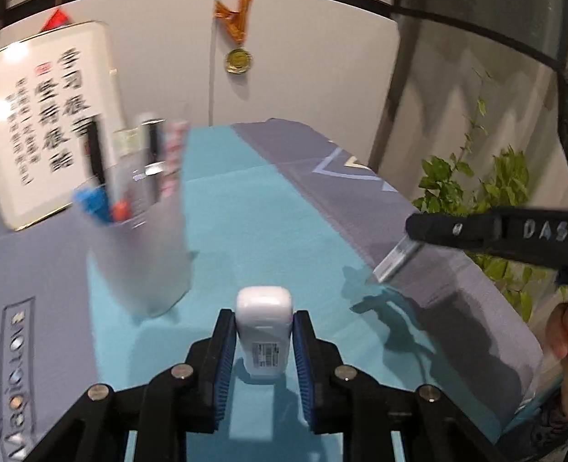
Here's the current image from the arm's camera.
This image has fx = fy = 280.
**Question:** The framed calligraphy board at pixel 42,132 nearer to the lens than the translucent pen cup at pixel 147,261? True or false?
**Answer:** false

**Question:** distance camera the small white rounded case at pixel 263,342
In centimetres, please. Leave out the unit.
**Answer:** 12.1

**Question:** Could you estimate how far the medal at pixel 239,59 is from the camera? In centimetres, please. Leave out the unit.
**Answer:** 54.4

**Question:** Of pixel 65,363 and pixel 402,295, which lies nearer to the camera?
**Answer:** pixel 65,363

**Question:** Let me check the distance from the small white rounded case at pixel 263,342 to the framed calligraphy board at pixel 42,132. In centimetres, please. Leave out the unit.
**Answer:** 33.8

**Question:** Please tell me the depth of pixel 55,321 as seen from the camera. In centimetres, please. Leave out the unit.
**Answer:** 16.3

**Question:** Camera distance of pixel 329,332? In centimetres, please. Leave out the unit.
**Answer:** 20.2

